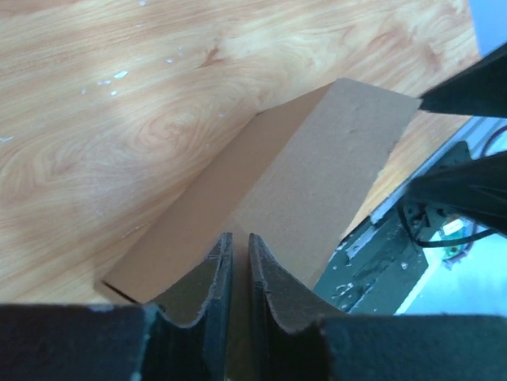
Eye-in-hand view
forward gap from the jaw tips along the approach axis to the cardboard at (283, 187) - 0.031m
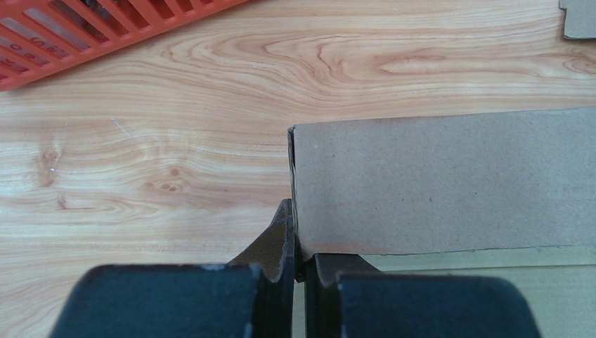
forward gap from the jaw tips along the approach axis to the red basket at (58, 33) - 0.104m
